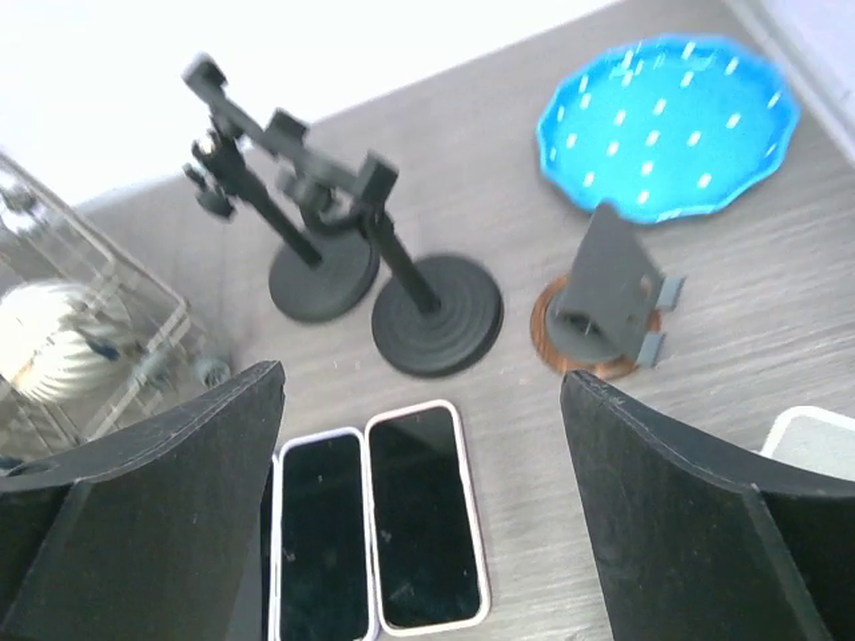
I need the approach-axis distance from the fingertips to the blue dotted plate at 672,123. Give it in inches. 13.0 inches
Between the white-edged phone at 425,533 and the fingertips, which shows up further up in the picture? The fingertips
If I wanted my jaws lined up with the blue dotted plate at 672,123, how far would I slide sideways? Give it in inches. Right by 8.2 inches
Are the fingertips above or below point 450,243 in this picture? Below
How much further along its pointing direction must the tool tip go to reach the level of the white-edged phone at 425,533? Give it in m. 0.035 meters
